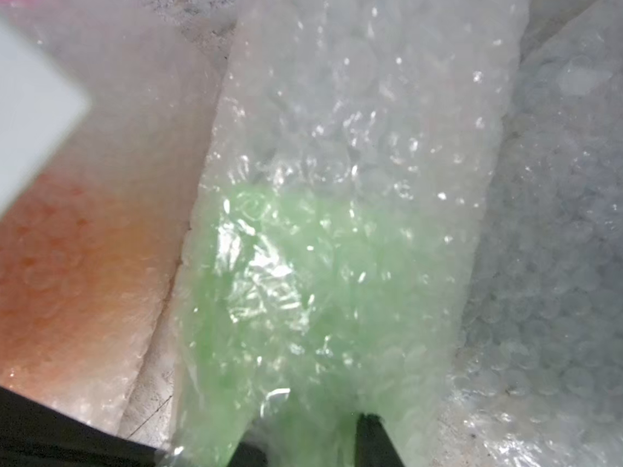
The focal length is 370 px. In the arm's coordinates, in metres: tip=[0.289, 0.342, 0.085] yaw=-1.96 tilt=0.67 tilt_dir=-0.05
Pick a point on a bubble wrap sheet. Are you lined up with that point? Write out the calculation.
Bubble wrap sheet: at (43, 307)
Going straight down, the gripper lands at: (349, 378)
Offset right in the image ≈ -0.119 m
Offset up in the image ≈ 0.029 m
Image right, in the arm's axes = (cos(yaw), sin(yaw)) = (cos(-1.96), sin(-1.96)) = (-0.379, -0.925)
Image up, in the arm's axes = (-sin(yaw), cos(yaw)) = (0.925, -0.379)
Move = offset right · image right + offset up · image up = -0.119 · (-0.379, -0.925) + 0.029 · (0.925, -0.379) = (0.072, 0.099) m
New position = tip + move = (0.289, 0.342) + (0.072, 0.099) = (0.361, 0.441) m
Distance to move = √(0.072² + 0.099²) = 0.122 m
Lined up (within 0.02 m)? 0.122 ≥ 0.02, so no
